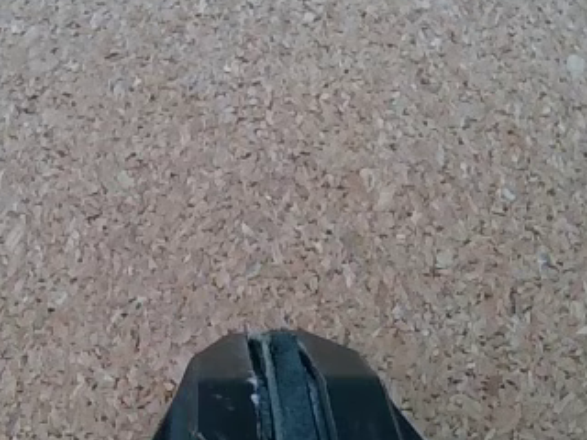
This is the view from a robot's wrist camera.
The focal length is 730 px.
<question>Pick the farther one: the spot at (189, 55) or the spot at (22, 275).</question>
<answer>The spot at (189, 55)</answer>
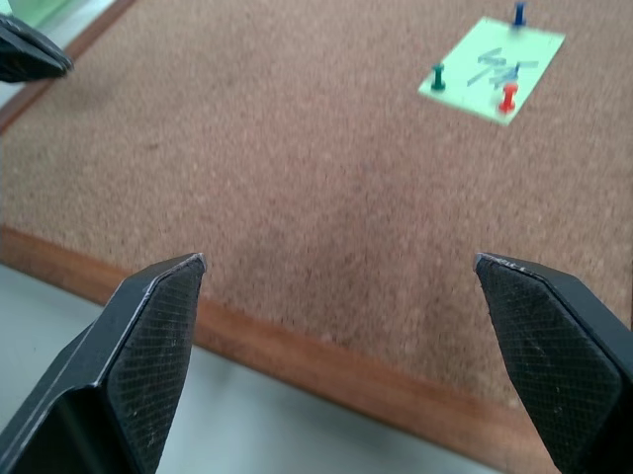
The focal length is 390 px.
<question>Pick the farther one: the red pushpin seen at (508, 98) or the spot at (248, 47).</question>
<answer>The spot at (248, 47)</answer>
